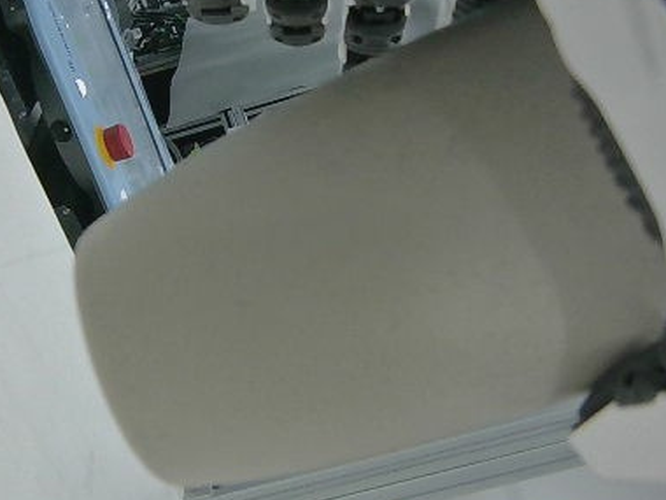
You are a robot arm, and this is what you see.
Question: What's the depth of the spot at pixel (312, 297) in this frame? No need to be exact.
Answer: 12 centimetres

Question: Estimate the camera's range to the spot at pixel (589, 344). No need to be exact.
Answer: 11 centimetres

Question: If I'm looking through this camera, how far away is the spot at pixel (398, 323)? No need to be exact.
Answer: 12 centimetres

